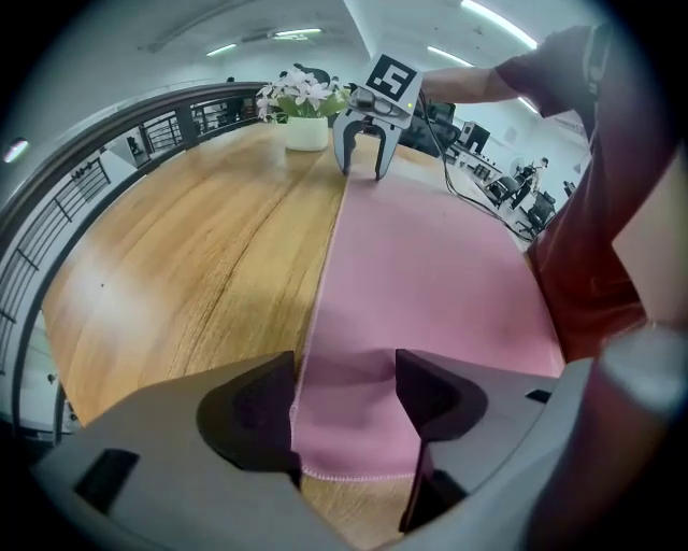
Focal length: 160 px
| the point at (423, 294) depth value | 146 mm |
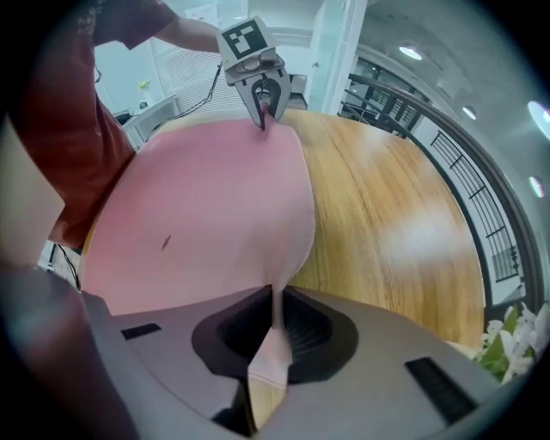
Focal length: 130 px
| the point at (165, 168) depth value | 166 mm |
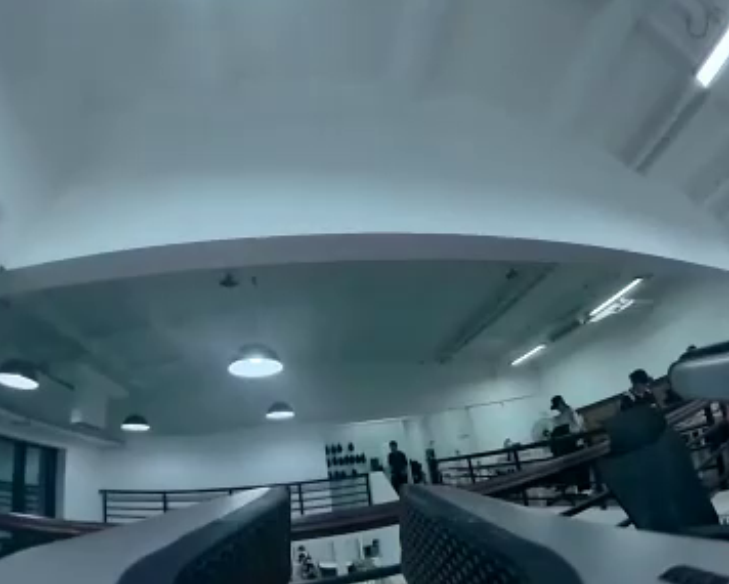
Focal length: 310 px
| the point at (500, 212) depth value | 1915 mm |
